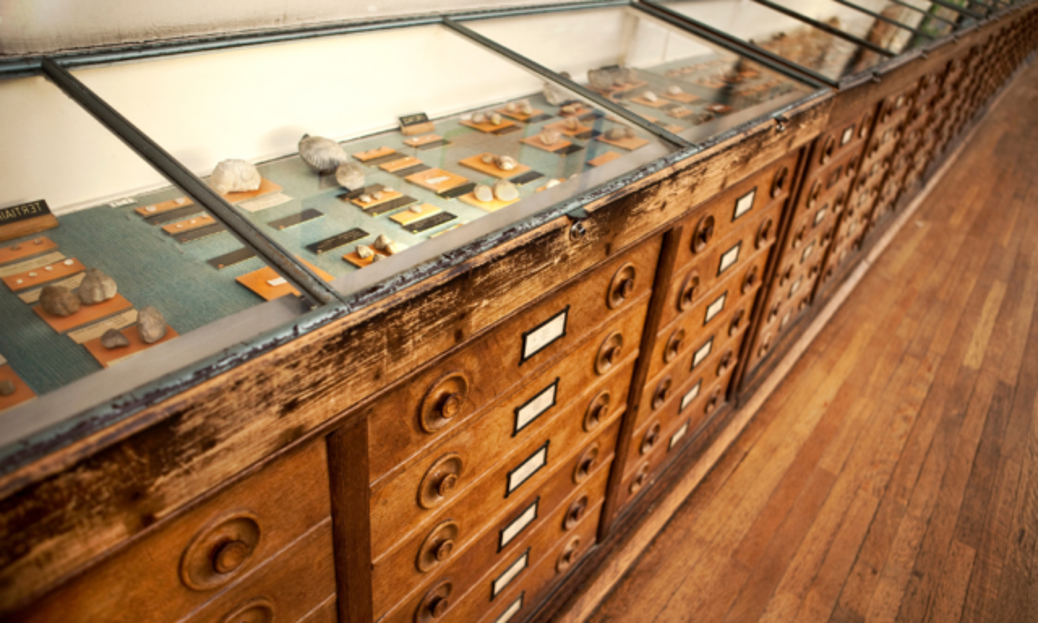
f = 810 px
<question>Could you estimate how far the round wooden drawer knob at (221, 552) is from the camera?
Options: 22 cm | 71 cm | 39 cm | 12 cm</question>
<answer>71 cm</answer>
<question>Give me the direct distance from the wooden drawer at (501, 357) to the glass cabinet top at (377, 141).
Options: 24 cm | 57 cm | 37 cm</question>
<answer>37 cm</answer>
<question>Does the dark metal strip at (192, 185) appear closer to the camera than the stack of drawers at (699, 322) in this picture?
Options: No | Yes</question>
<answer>Yes</answer>
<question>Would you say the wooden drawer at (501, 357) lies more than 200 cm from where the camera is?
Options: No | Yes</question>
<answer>No</answer>
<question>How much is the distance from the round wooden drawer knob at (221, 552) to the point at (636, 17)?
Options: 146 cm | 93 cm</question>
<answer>146 cm</answer>
